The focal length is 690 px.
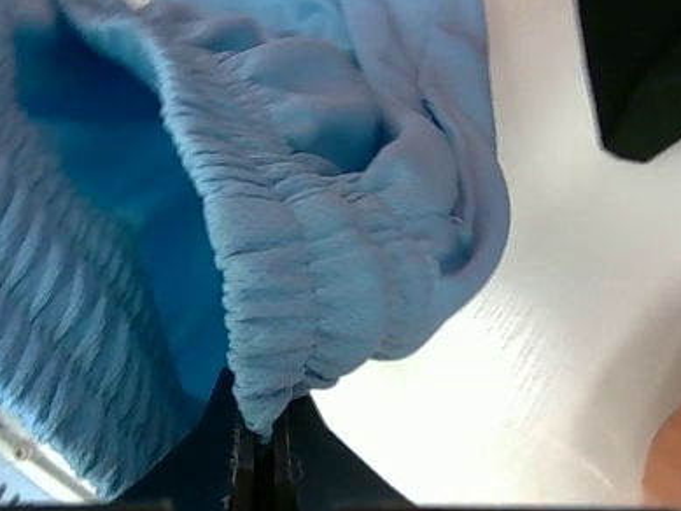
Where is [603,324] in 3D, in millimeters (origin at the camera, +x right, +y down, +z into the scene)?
(134, 36, 365)

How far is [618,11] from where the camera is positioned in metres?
0.361

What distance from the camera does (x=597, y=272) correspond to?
36.7 centimetres

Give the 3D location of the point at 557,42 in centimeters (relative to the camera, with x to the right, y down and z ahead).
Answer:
(11.2, -11.0, 37.6)

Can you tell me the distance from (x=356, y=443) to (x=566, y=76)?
0.224 m

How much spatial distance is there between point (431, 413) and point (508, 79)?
182mm

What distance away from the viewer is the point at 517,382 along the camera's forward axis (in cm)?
36.8

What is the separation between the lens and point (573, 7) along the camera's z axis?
1.234 feet

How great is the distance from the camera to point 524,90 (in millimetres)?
376

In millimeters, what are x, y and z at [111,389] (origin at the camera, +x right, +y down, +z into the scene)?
(-45, 26, 129)

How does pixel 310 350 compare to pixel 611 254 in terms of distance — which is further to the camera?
pixel 611 254

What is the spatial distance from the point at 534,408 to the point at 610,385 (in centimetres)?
3.9

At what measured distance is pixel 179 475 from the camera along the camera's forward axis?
3.39 inches

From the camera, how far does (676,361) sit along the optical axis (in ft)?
1.179

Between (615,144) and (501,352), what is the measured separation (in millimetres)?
120

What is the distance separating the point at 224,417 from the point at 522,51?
1.049ft

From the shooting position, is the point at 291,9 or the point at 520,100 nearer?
the point at 291,9

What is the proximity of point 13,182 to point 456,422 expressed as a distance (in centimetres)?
29.7

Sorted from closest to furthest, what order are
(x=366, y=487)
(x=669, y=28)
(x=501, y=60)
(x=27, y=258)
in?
(x=366, y=487), (x=27, y=258), (x=669, y=28), (x=501, y=60)

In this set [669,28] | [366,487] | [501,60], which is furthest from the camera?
[501,60]

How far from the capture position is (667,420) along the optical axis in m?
0.351

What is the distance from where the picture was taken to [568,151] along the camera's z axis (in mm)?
372

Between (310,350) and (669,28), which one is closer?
(310,350)
